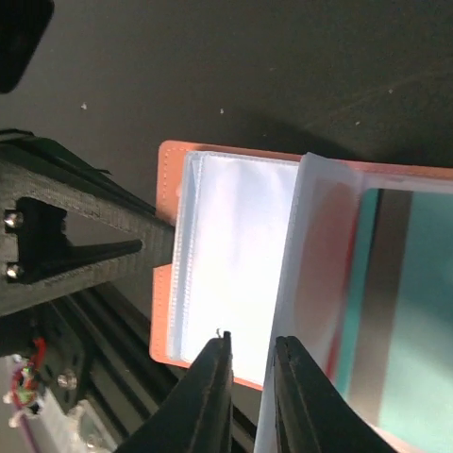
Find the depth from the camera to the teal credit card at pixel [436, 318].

~120 millimeters

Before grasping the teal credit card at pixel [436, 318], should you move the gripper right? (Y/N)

Y

